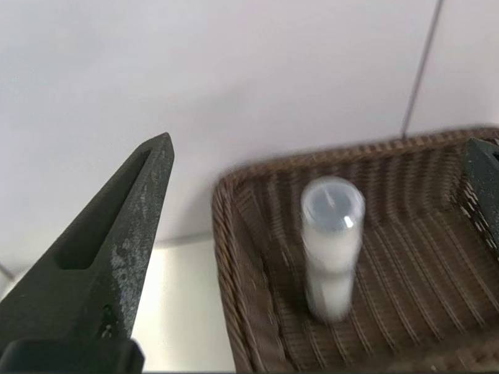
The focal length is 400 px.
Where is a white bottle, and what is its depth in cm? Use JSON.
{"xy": [332, 201], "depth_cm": 27.5}
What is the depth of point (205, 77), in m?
0.294
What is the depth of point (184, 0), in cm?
24.9
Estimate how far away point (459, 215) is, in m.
0.430
